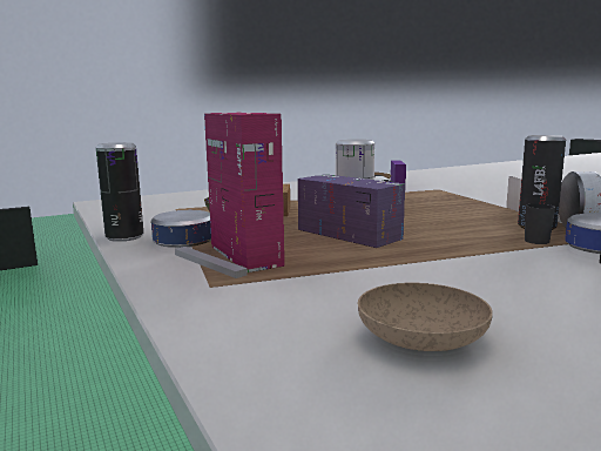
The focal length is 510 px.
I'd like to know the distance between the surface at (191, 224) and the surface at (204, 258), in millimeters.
90 millimetres
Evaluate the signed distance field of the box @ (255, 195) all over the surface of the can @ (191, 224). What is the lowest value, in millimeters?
19 millimetres
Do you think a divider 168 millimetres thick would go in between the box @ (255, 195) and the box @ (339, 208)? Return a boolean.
False
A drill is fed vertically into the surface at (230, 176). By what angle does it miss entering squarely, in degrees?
90 deg
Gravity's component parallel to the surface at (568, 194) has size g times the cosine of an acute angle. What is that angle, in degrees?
0 deg
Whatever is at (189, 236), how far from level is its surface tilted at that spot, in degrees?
90 deg
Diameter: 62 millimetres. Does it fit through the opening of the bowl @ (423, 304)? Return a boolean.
True
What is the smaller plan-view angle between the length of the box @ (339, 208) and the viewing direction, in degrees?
44 deg
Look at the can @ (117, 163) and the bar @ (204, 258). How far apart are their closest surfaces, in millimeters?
106 millimetres
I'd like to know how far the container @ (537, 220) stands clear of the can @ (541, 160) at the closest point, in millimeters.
38 millimetres
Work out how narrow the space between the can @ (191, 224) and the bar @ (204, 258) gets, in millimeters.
23 millimetres
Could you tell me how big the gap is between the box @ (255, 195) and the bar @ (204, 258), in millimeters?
4 millimetres
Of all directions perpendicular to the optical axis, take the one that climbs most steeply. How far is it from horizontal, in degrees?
77 deg
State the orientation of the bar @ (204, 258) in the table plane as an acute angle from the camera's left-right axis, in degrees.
46 deg
